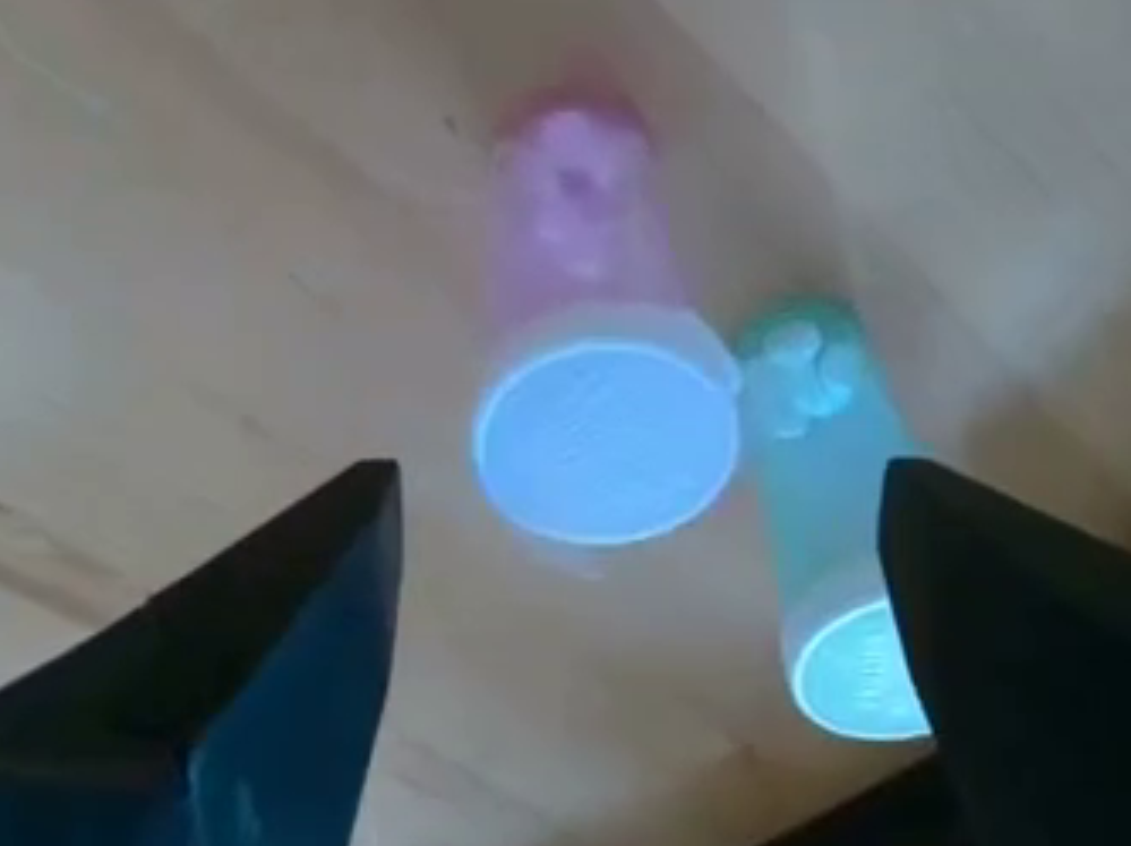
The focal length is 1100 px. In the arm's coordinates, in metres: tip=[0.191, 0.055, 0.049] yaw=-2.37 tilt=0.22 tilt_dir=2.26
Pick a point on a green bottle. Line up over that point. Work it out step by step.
Green bottle: pixel (837, 524)
Spot straight below the gripper: (663, 455)
Offset right in the picture: about 0.025 m
Offset up in the picture: about -0.024 m
Picture right, in the arm's axes = (cos(yaw), sin(yaw)) = (cos(-2.37), sin(-2.37)) = (-0.717, -0.697)
Picture up, in the arm's axes = (-sin(yaw), cos(yaw)) = (0.697, -0.717)
Move = offset right * picture right + offset up * picture up = 0.025 * (-0.717, -0.697) + (-0.024) * (0.697, -0.717) = (-0.035, 0.000) m
Goal = tip + move = (0.191, 0.055) + (-0.035, 0.000) = (0.156, 0.055) m
Distance to move = sqrt((-0.035)^2 + 0.000^2) = 0.035 m
Lined up before moving (within 0.02 m)? 0.035 >= 0.02, so no
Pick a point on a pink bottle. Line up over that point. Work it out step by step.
Pink bottle: pixel (579, 355)
Spot straight below the gripper: (663, 455)
Offset right in the picture: about -0.009 m
Offset up in the picture: about 0.013 m
Picture right, in the arm's axes = (cos(yaw), sin(yaw)) = (cos(-2.37), sin(-2.37)) = (-0.717, -0.697)
Picture up, in the arm's axes = (-sin(yaw), cos(yaw)) = (0.697, -0.717)
Move = offset right * picture right + offset up * picture up = -0.009 * (-0.717, -0.697) + 0.013 * (0.697, -0.717) = (0.016, -0.003) m
Goal = tip + move = (0.191, 0.055) + (0.016, -0.003) = (0.207, 0.052) m
Distance to move = sqrt(0.016^2 + (-0.003)^2) = 0.016 m
Lined up before moving (within 0.02 m)? 0.016 < 0.02, so yes
